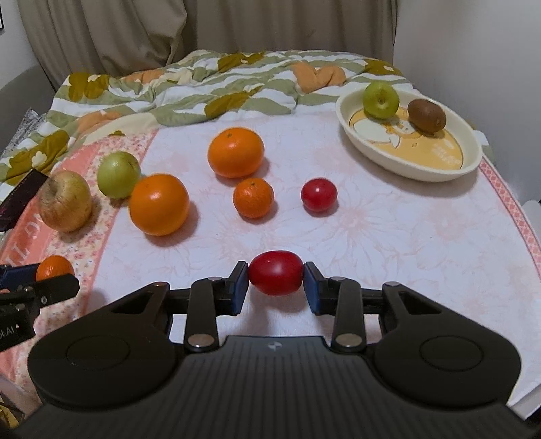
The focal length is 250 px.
Operator: From the viewpoint of this shot, is pixel <180, 86> under 45 centimetres away?
Robot: No
Operator: From the viewpoint of this shot, is pixel <309, 227> under 35 centimetres away?
Robot: Yes
Operator: From the viewpoint of this shot, is pixel <254, 28> under 73 centimetres away?
Robot: No
Operator: From the viewpoint of this shot, is pixel <284, 225> under 13 centimetres away?
Robot: No
Operator: From the viewpoint of this shot, is pixel <372, 246> under 36 centimetres away?
Robot: Yes
Operator: From the viewpoint of this shot, is pixel <126, 28> under 42 centimetres away?
Robot: No
Operator: What's the range from the camera to pixel <64, 175>? I need it in centimeters. Say it as you would aloud.
Robot: Twenty-one centimetres
Operator: Tell me how far it is between pixel <254, 28> and pixel <126, 28>. I need it in centimeters. Say it as you would aloud.
Robot: Seventy-one centimetres
